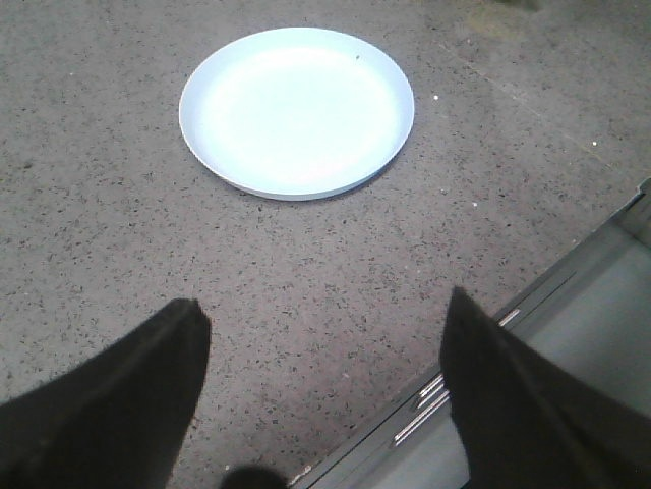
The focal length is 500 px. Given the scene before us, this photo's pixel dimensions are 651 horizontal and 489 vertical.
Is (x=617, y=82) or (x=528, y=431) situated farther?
(x=617, y=82)

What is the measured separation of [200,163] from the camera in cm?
38.4

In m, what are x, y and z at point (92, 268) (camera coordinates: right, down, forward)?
(-0.156, 0.031, 0.334)

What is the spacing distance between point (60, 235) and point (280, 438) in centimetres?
20.6

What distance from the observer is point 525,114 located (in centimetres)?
41.2

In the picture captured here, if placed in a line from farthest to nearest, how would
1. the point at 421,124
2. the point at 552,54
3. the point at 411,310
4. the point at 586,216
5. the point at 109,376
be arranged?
1. the point at 552,54
2. the point at 421,124
3. the point at 586,216
4. the point at 411,310
5. the point at 109,376

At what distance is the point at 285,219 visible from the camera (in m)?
0.355

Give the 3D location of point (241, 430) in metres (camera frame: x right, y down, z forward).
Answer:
(-0.047, 0.115, 0.278)

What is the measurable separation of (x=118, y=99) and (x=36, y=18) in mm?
153

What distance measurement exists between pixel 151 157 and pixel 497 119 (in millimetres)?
278

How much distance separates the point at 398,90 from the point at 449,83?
56 millimetres

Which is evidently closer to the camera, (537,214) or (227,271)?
(227,271)

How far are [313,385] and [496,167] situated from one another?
213 mm

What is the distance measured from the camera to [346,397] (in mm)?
288

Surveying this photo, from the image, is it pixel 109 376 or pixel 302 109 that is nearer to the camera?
pixel 109 376

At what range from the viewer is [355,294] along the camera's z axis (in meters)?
0.323

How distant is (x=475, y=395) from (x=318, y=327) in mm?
216

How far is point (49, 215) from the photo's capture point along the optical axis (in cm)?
35.7

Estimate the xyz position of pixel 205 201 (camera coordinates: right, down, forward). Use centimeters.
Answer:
(-8.8, -1.5, 36.3)

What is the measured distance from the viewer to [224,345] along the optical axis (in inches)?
11.98

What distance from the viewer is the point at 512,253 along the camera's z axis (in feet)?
1.116

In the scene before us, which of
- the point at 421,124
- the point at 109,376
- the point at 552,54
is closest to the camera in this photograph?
the point at 109,376

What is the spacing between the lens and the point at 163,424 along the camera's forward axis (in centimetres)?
9.4
